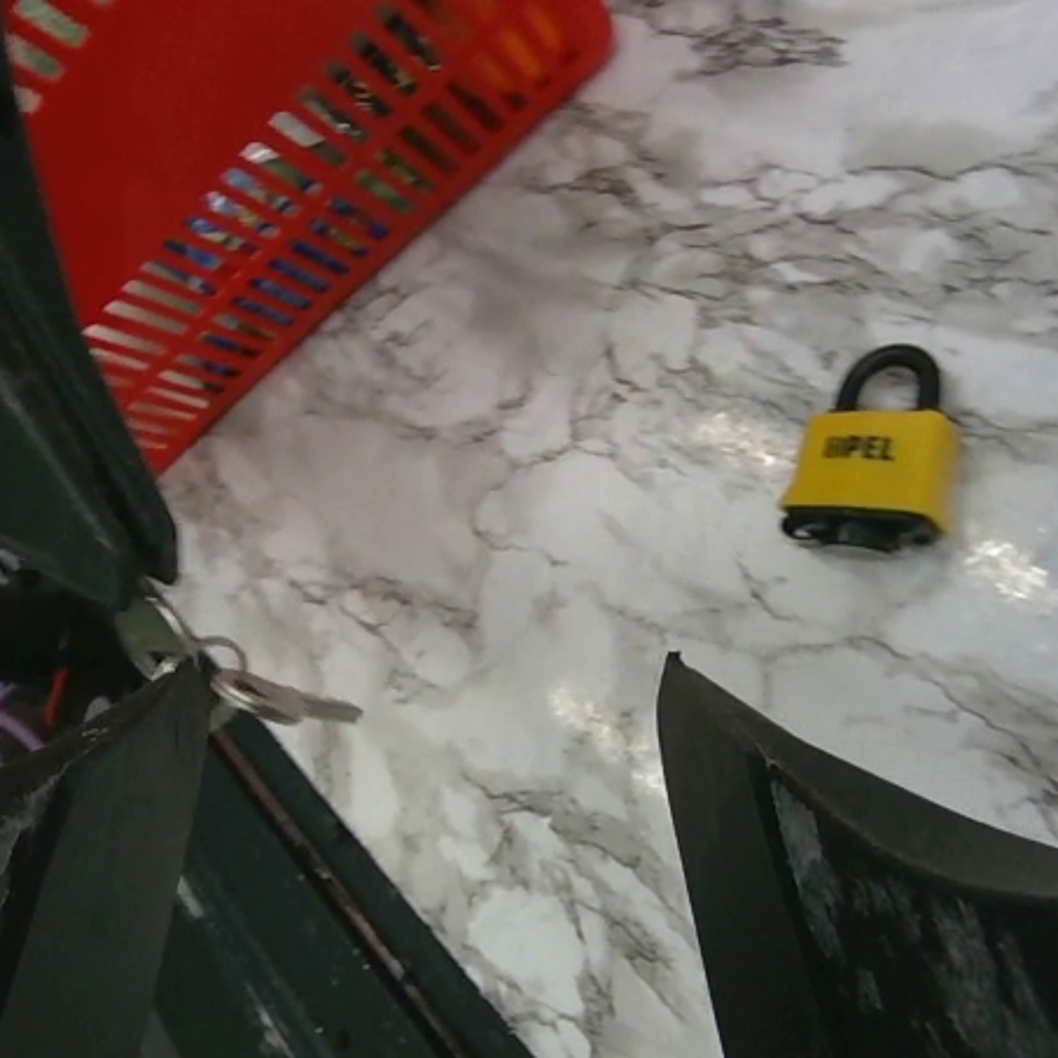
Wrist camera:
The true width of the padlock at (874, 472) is 44 mm.
